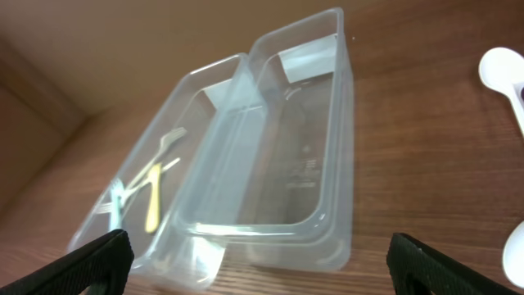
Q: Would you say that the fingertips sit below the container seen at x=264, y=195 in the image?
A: Yes.
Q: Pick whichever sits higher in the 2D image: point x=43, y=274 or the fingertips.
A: The fingertips.
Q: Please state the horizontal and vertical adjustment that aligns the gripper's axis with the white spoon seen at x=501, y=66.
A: 25.0 centimeters right; 3.3 centimeters up.
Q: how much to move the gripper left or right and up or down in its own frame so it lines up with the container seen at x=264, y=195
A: 0.5 centimeters right; 11.4 centimeters down.
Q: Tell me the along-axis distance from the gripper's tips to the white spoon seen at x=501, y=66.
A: 21.3 centimeters.
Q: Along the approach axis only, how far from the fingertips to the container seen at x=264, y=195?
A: 19.3 centimeters.
